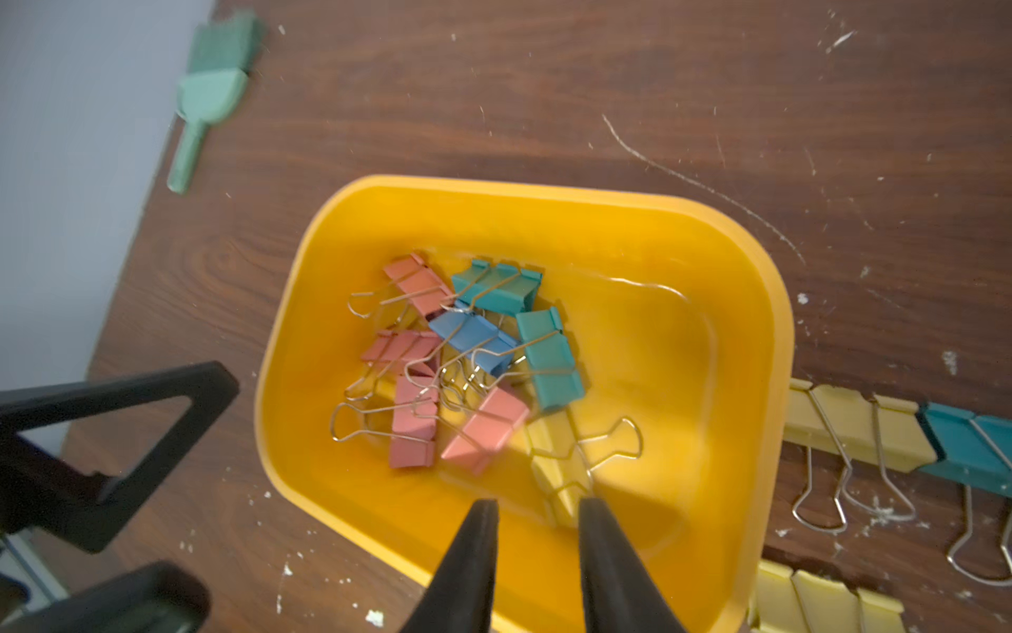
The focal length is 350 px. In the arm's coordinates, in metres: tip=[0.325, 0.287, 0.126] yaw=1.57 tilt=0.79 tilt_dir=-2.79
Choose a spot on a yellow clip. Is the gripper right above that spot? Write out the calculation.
Yellow clip: at (558, 466)
Going straight down, the gripper lands at: (585, 472)
Gap right in the picture ≈ -0.015 m
Gap up in the picture ≈ 0.002 m
Picture right, in the arm's axes = (cos(yaw), sin(yaw)) = (cos(1.57), sin(1.57)) = (0.001, 1.000)
Picture up, in the arm's axes = (-sin(yaw), cos(yaw)) = (-1.000, 0.001)
Move = gap right × picture right + gap up × picture up = -0.015 × (0.001, 1.000) + 0.002 × (-1.000, 0.001) = (-0.002, -0.015) m
Target = tip + move = (0.325, 0.287) + (-0.002, -0.015) = (0.323, 0.272) m
Distance to move = √((-0.002)² + (-0.015)²) = 0.015 m
Lined up (within 0.02 m)? 0.015 < 0.02, so yes
